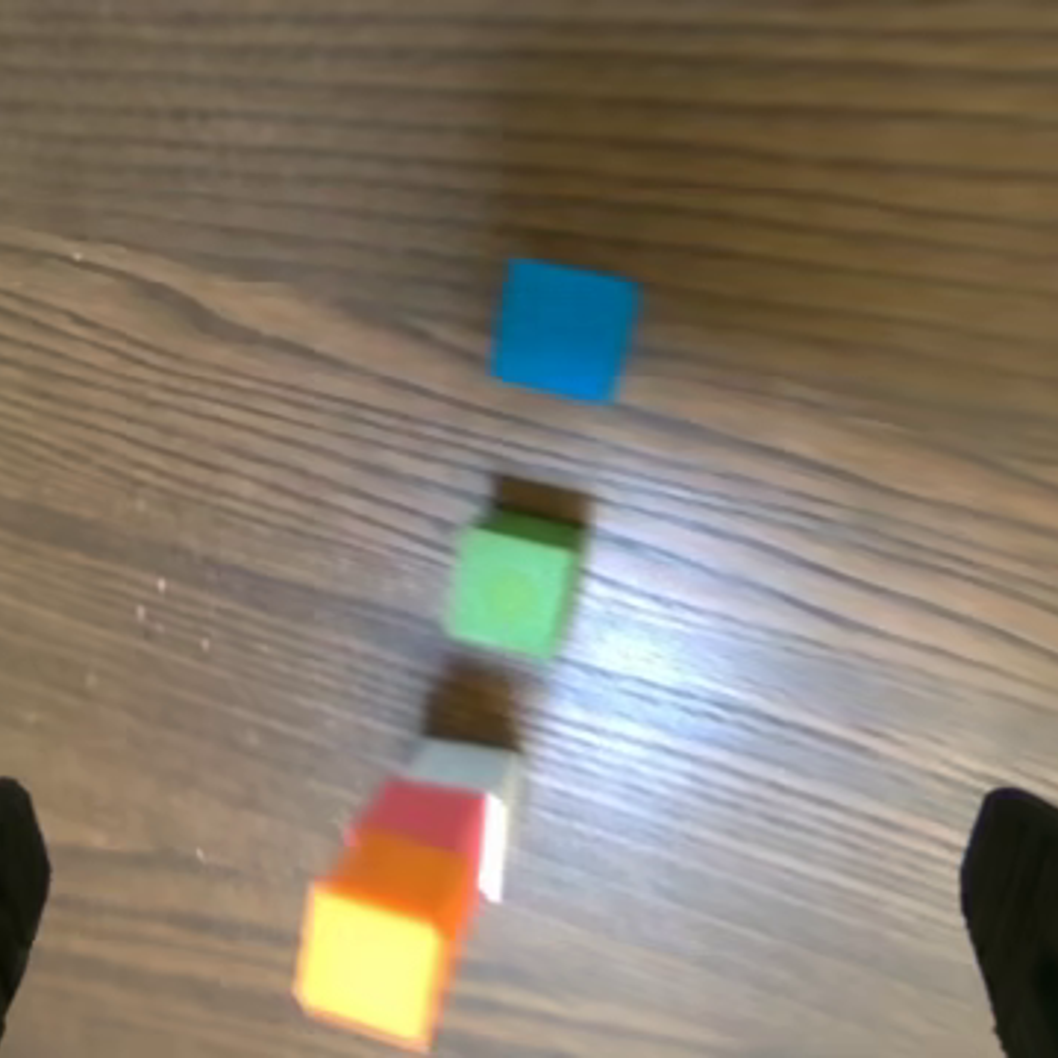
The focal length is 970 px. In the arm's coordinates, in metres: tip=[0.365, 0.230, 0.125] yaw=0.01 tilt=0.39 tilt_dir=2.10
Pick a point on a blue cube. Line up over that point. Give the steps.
Blue cube: pixel (571, 310)
Going straight down, the gripper lands at: (621, 574)
Gap right in the picture ≈ -0.011 m
Gap up in the picture ≈ 0.062 m
Picture right, in the arm's axes = (cos(yaw), sin(yaw)) = (cos(0.01), sin(0.01)) = (1.000, 0.010)
Picture up, in the arm's axes = (-sin(yaw), cos(yaw)) = (-0.010, 1.000)
Move = gap right × picture right + gap up × picture up = -0.011 × (1.000, 0.010) + 0.062 × (-0.010, 1.000) = (-0.012, 0.062) m
Target = tip + move = (0.365, 0.230) + (-0.012, 0.062) = (0.353, 0.292) m
Length of the move = √((-0.012)² + 0.062²) = 0.063 m
Lined up before moving (within 0.02 m)? 0.063 ≥ 0.02, so no
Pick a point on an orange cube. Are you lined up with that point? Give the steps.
Orange cube: pixel (395, 900)
Going straight down, the gripper lands at: (621, 574)
Gap right in the picture ≈ -0.036 m
Gap up in the picture ≈ -0.053 m
Picture right, in the arm's axes = (cos(yaw), sin(yaw)) = (cos(0.01), sin(0.01)) = (1.000, 0.010)
Picture up, in the arm's axes = (-sin(yaw), cos(yaw)) = (-0.010, 1.000)
Move = gap right × picture right + gap up × picture up = -0.036 × (1.000, 0.010) + (-0.053) × (-0.010, 1.000) = (-0.035, -0.053) m
Target = tip + move = (0.365, 0.230) + (-0.035, -0.053) = (0.330, 0.177) m
Length of the move = √((-0.035)² + (-0.053)²) = 0.064 m
Lined up (within 0.02 m)? 0.064 ≥ 0.02, so no
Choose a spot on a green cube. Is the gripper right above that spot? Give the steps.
Green cube: pixel (518, 548)
Going straight down, the gripper lands at: (621, 574)
Gap right in the picture ≈ -0.021 m
Gap up in the picture ≈ 0.010 m
Picture right, in the arm's axes = (cos(yaw), sin(yaw)) = (cos(0.01), sin(0.01)) = (1.000, 0.010)
Picture up, in the arm's axes = (-sin(yaw), cos(yaw)) = (-0.010, 1.000)
Move = gap right × picture right + gap up × picture up = -0.021 × (1.000, 0.010) + 0.010 × (-0.010, 1.000) = (-0.021, 0.010) m
Target = tip + move = (0.365, 0.230) + (-0.021, 0.010) = (0.344, 0.240) m
Length of the move = √((-0.021)² + 0.010²) = 0.023 m
Lined up (within 0.02 m)? 0.023 ≥ 0.02, so no
